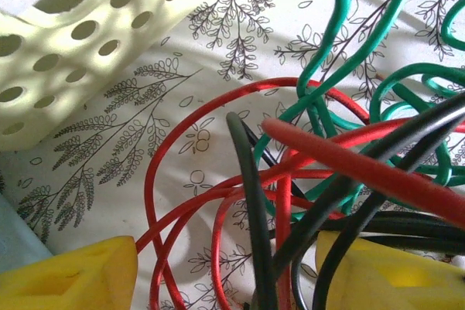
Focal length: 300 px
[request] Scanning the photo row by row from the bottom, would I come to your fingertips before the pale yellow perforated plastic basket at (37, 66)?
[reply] Yes
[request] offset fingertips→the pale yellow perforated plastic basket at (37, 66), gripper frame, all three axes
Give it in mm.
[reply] Left 56 mm; up 52 mm; forward 19 mm
